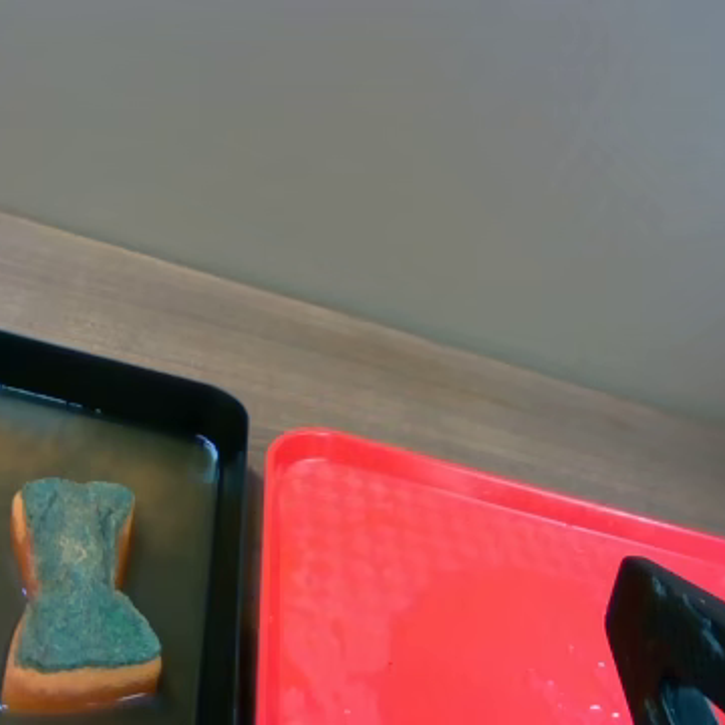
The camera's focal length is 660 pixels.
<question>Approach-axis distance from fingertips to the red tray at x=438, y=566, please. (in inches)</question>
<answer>8.3</answer>
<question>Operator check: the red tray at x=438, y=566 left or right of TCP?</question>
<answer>right</answer>
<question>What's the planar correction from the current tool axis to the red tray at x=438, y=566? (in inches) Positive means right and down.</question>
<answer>3.4, 7.6</answer>
